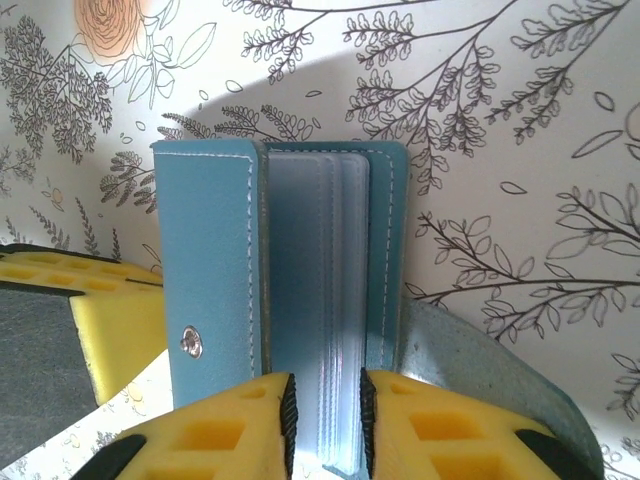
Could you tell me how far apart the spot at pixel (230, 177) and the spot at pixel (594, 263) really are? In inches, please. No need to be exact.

3 inches

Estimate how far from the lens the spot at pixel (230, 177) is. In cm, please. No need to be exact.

9 centimeters

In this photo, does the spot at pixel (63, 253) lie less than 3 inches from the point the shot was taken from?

nope

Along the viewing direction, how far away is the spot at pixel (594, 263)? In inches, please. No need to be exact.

3 inches

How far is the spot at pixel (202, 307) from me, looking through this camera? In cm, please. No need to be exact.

10 centimeters

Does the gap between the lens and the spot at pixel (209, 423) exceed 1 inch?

yep

